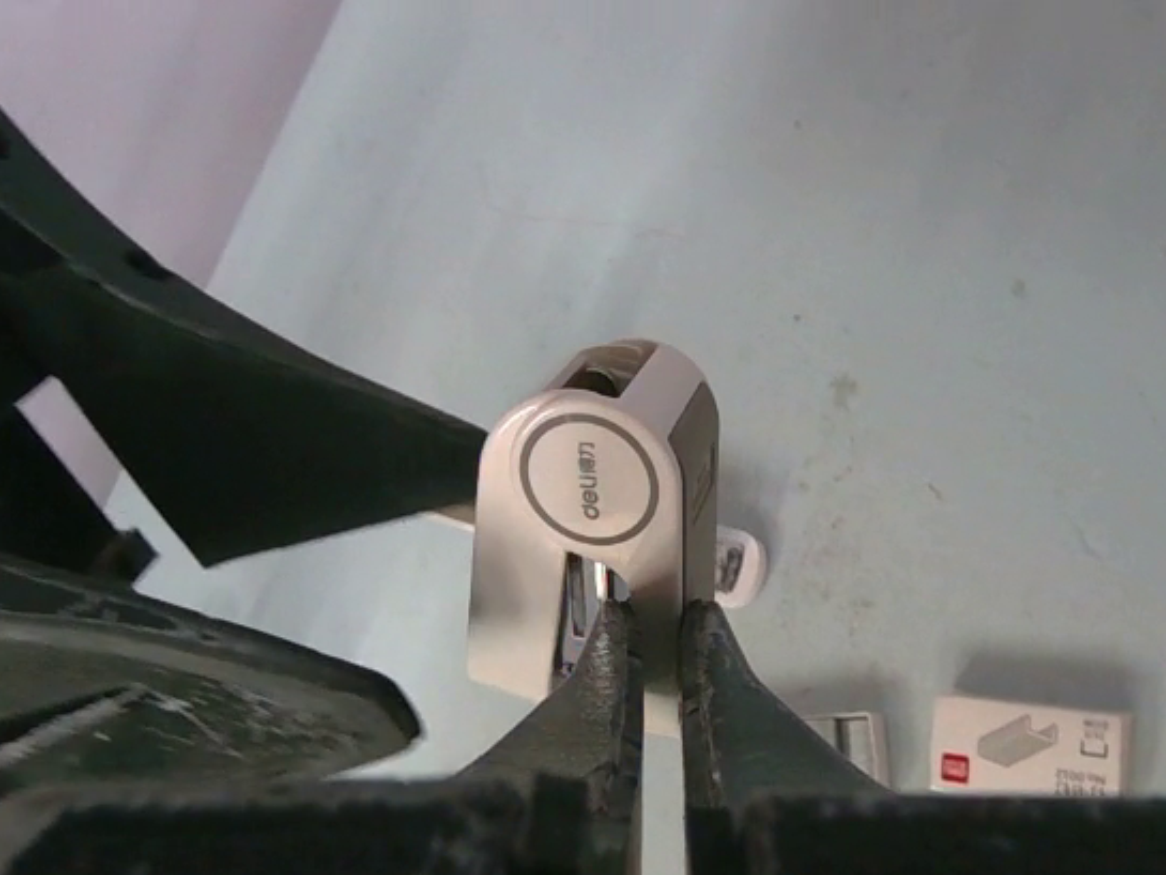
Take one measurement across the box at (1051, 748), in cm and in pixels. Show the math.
True size ~ 5.4 cm
Edge pixels: (933, 742), (1126, 753)
Size in pixels = sqrt((1126 - 933)**2 + (753 - 742)**2) = 193 px
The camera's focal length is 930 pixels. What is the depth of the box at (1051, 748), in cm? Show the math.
Depth = focal length * true size / size in pixels = 930 * 5.4 / 193 = 26.0 cm
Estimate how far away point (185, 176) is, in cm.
64.3
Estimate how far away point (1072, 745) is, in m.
0.26
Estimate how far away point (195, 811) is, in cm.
3.4
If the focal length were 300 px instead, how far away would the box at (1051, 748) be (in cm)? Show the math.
Depth = focal length * true size / size in pixels = 300 * 5.4 / 193 = 8.4 cm
